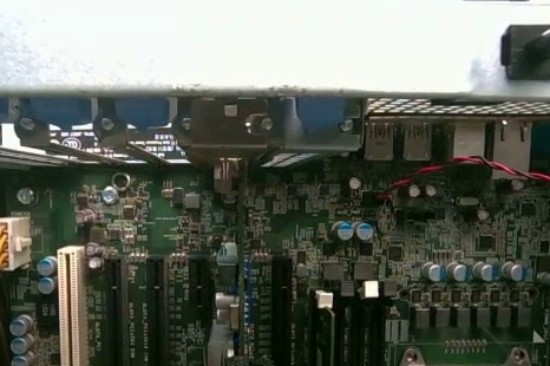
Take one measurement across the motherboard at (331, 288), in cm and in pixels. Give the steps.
True size ≈ 27.2 cm
Edges: (11, 274), (549, 299)
Size in pixels = √((549 − 11)² + (299 − 274)²) = 539 px
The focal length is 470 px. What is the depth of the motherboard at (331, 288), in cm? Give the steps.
Depth = focal length × true size / size in pixels = 470 × 27.2 / 539 = 23.7 cm
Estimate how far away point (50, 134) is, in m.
0.121
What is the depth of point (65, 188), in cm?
22.7
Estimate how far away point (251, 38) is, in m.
0.077
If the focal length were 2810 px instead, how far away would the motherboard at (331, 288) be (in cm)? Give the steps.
Depth = focal length × true size / size in pixels = 2810 × 27.2 / 539 = 141.8 cm
